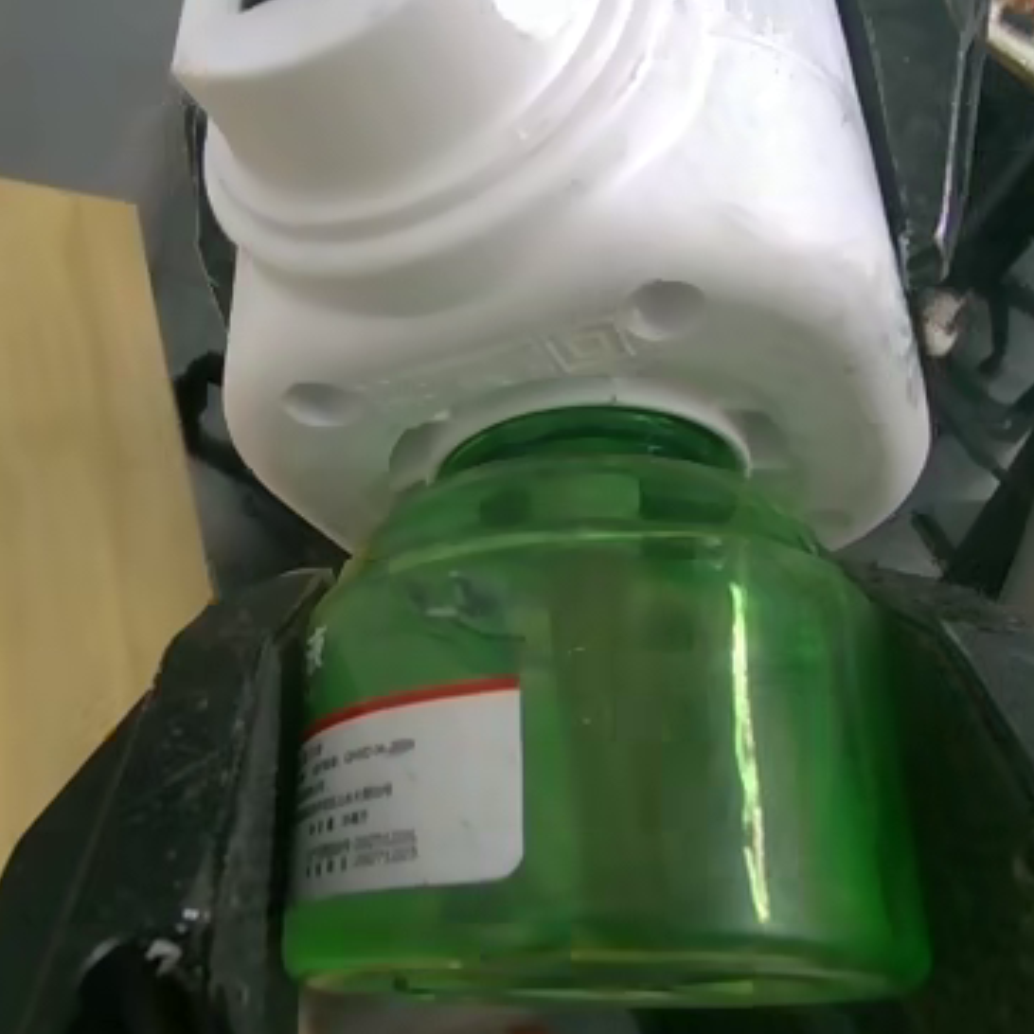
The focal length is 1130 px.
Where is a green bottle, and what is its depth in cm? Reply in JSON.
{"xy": [597, 771], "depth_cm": 6.5}
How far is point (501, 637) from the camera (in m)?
0.069
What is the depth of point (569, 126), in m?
0.073
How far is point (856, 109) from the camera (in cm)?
9.0
